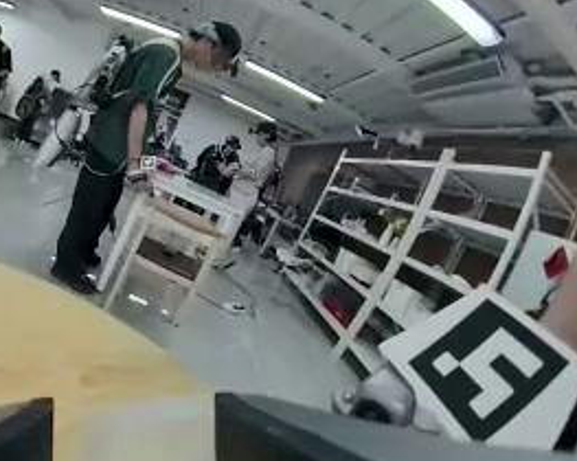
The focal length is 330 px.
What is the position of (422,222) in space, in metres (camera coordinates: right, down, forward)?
(1.143, -0.065, 3.026)

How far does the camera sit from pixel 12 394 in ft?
0.483

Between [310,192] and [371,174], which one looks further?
[310,192]

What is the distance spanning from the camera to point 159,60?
54.85 inches

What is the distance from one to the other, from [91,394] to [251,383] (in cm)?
175.3

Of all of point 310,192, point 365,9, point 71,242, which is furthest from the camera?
point 310,192

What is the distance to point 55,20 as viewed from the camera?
3.419 m

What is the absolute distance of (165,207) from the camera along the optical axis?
4.780 ft

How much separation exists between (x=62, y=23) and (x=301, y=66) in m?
3.540

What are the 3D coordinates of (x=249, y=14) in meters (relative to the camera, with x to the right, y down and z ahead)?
(-0.286, -2.628, 3.751)

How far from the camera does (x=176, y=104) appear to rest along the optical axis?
4835mm

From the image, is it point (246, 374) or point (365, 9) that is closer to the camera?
point (246, 374)

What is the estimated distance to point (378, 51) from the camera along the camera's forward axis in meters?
3.616

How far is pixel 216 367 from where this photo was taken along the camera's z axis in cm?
173.5

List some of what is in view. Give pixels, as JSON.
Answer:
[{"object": "translucent round lid", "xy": [132, 444]}]

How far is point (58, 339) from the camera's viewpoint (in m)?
0.223

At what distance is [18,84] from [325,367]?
511.0 centimetres

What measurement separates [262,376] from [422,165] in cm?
238.3
